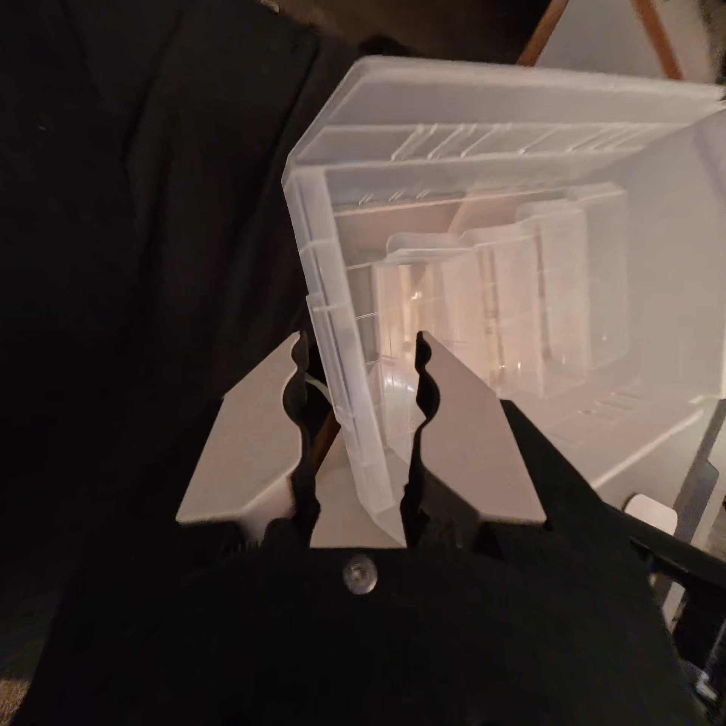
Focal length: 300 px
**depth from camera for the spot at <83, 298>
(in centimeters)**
14.6 centimeters

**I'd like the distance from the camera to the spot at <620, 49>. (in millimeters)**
285 millimeters

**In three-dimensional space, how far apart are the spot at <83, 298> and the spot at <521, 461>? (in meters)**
0.195 meters

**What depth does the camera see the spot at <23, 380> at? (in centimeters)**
14.2 centimeters

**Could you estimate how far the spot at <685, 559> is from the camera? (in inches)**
7.5 inches

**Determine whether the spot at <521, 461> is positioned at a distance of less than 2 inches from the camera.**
No

